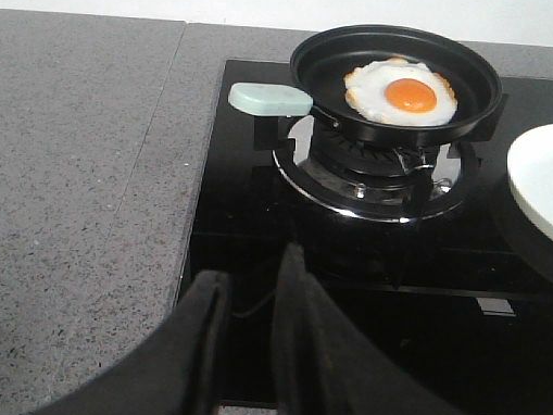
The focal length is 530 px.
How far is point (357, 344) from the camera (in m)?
0.086
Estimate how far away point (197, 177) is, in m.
0.455
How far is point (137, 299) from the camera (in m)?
0.355
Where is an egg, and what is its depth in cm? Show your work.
Location: (397, 91)
Edges: (346, 91), (453, 91)
Size in pixels = 453 − 346 = 107 px
Actual size ≈ 8.7 cm
Depth = focal length × actual size ÷ size in pixels = 530 × 8.7 ÷ 107 = 43.1 cm
